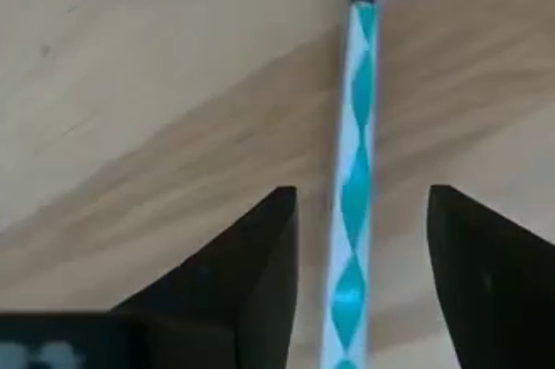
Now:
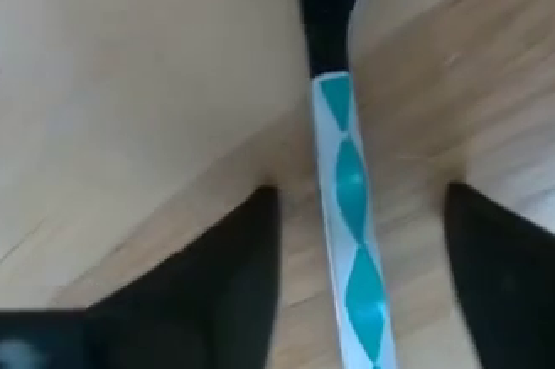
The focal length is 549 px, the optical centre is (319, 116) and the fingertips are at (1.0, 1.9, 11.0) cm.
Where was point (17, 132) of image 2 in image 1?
[122, 20]
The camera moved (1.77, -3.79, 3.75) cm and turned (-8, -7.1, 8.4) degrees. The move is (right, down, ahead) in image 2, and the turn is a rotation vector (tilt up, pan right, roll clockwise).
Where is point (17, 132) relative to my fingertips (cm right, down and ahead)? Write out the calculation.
Match in image 1: (122, 20)
Lens distortion: small
Without the rotation = (122, 20) rotated by (8, 7.1, -8.4) degrees = (174, -31)
Parallax in y = -31 - 132 = -163 px
Pixels from centre = -31 - 116 = -147 px
Depth = (focal length × move down - pixels from centre × move ahead) / parallax = (549 × (-3.79) - (-147) × 3.75) / (-163) = (-2080.71 - (-551.25)) / (-163) = -1529.46 / (-163) = 9.4 cm
Right of the camera = (x - centre x) × depth / focal length = (17 - 319) × 9.4 / 549 = -5.2 cm
Down from the camera = (y - centre y) × depth / focal length = (132 - 116) × 9.4 / 549 = 0.3 cm
From the fingertips = (right, down, depth) - fingertips = (-5.2, 0.3, 9.4) - (1.0, 1.9, 11.0) = (-6.2, -1.6, -1.6) cm
Between the fingers? no
